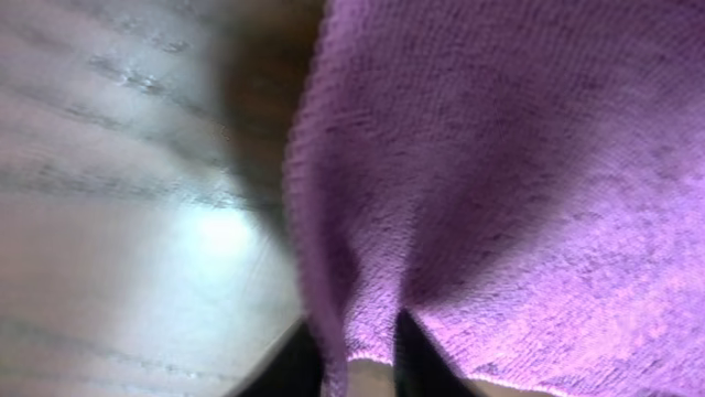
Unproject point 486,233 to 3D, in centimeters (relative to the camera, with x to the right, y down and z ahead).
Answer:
(3.2, 0.8, 8.7)

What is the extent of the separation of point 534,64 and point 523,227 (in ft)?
0.127

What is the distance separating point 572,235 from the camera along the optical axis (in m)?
0.090

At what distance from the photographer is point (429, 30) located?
0.063 m

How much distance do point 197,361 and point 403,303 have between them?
6.7 cm

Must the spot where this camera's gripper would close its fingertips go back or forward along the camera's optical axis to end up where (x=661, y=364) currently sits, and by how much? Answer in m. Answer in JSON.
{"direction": "forward", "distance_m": 0.025}

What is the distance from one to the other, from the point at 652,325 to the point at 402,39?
0.119 m

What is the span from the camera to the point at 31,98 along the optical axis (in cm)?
6.2

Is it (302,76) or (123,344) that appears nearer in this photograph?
(302,76)

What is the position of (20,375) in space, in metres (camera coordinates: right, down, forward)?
(-0.097, 0.051, 0.102)

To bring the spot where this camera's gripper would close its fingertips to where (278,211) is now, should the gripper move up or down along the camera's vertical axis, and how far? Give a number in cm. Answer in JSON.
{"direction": "up", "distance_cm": 3.1}

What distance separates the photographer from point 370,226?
0.271ft

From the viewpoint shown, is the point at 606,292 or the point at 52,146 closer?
the point at 52,146

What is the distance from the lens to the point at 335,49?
0.205 ft

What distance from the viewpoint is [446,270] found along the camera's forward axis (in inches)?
3.64

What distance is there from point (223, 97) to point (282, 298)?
57mm

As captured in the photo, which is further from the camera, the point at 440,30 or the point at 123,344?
the point at 123,344

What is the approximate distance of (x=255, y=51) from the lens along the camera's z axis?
0.203ft

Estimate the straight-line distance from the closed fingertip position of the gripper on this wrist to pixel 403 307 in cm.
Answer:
1.5

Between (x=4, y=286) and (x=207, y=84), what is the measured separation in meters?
0.073

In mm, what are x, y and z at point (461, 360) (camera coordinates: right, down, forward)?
(33, 50, 111)

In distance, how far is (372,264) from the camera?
88 mm

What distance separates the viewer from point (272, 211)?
82 mm

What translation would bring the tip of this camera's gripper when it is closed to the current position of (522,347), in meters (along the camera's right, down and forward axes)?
(0.053, 0.013, 0.016)

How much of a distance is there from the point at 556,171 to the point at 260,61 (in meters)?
0.067
